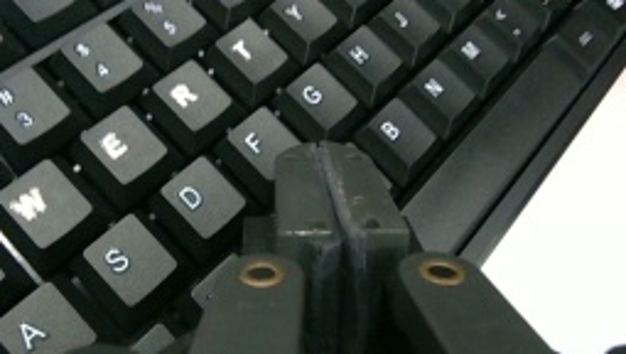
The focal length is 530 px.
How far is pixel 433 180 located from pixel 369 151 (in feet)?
0.055

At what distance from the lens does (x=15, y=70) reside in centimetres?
10.8

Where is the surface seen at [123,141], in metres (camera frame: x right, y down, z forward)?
(-0.039, -0.007, 0.107)

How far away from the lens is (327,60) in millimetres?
134

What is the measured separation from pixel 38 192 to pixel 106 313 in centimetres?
2.6

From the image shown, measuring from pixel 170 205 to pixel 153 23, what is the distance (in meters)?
0.044

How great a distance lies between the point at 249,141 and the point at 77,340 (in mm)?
52

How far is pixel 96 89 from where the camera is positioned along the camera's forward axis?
0.109 metres

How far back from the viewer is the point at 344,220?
7.9 cm

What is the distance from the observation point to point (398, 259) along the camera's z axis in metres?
0.077

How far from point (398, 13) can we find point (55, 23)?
0.087 meters

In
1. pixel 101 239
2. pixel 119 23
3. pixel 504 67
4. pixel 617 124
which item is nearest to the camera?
pixel 101 239

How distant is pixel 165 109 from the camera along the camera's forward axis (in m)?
0.113

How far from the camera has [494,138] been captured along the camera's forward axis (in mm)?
140

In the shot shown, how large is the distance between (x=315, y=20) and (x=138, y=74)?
0.154 feet

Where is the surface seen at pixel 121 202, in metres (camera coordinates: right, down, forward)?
(-0.039, 0.005, 0.106)

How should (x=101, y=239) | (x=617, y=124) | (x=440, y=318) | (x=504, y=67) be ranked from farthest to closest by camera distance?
1. (x=617, y=124)
2. (x=504, y=67)
3. (x=101, y=239)
4. (x=440, y=318)

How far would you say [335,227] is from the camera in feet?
0.260

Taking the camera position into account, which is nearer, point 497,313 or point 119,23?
point 497,313

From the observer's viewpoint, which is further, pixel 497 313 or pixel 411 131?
pixel 411 131

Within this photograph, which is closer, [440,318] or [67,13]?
[440,318]

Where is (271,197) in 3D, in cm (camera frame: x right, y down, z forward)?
(-0.9, 0.4, 11.3)

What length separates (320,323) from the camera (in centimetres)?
8.0
